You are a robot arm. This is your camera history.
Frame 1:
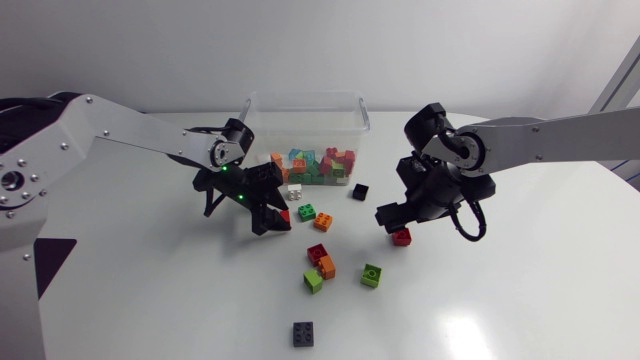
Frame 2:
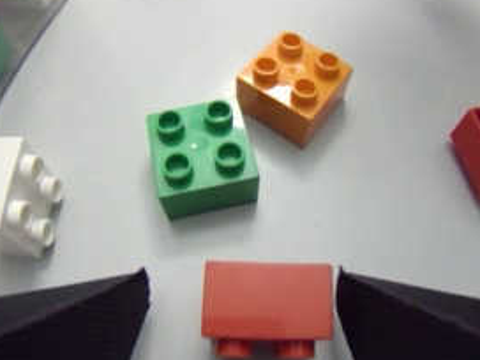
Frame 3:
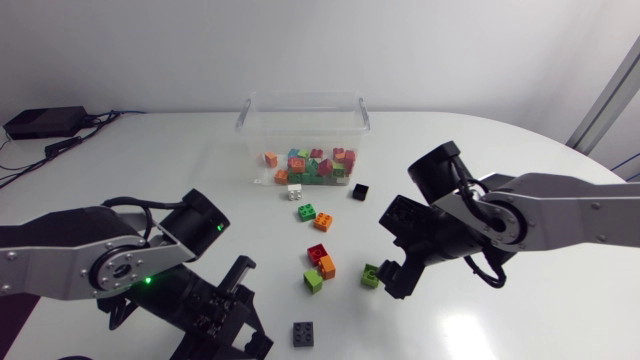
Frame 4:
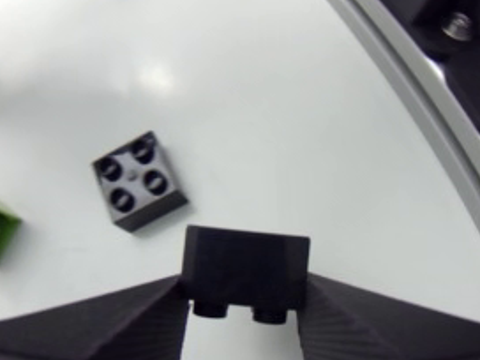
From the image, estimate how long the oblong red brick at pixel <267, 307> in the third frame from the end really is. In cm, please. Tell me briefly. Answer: About 3.1 centimetres, I think.
